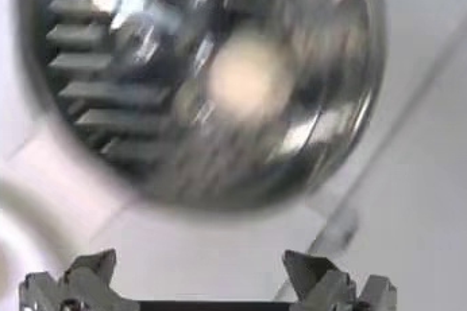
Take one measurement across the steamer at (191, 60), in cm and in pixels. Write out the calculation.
Real span ≈ 29.2 cm
Endpoints: (22, 60), (385, 60)
Span in pixels = 385 - 22 = 363 px
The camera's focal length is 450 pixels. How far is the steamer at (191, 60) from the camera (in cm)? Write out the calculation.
Distance = focal length × real span / span in pixels = 450 × 29.2 / 363 = 36.2 cm
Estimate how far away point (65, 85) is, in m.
0.36
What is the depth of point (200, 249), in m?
0.55
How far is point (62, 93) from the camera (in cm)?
35.3
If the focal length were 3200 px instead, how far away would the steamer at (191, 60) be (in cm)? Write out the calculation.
Distance = focal length × real span / span in pixels = 3200 × 29.2 / 363 = 257.4 cm
